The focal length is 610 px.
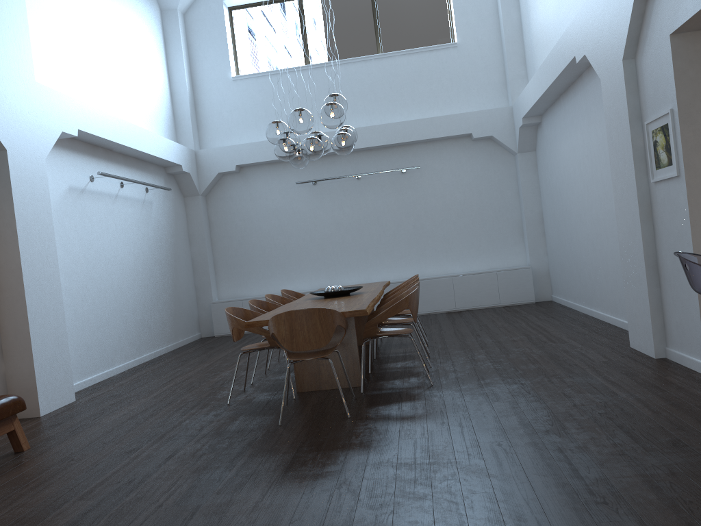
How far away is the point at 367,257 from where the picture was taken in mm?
10909

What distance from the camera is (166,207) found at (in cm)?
1006

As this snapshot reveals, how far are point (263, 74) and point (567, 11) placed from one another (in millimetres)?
5506

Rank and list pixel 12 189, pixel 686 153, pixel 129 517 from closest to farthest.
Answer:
pixel 129 517 → pixel 686 153 → pixel 12 189

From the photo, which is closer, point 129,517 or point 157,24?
point 129,517

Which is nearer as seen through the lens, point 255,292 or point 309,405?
point 309,405

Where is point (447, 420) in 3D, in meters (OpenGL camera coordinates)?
(0.65, -1.06, -4.10)

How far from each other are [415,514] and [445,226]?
8345 mm

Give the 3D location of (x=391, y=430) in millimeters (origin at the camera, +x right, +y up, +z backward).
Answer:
(269, -1107, -4014)

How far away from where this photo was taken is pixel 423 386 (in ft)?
16.9

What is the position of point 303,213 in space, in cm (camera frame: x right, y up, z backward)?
(-85, 90, -1101)

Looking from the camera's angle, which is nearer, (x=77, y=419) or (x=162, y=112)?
(x=77, y=419)

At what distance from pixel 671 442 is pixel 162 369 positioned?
615 cm

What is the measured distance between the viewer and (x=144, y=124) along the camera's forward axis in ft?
31.5

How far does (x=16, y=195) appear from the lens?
5776mm

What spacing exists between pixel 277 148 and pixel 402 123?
15.7ft

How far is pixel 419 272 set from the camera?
35.5 feet

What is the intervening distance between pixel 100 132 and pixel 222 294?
434cm

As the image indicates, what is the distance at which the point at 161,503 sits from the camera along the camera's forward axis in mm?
3212

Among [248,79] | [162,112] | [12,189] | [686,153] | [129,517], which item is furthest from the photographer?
[248,79]

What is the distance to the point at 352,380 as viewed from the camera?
5.43 meters

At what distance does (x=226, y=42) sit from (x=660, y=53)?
8289 mm

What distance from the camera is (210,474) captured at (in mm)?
3560
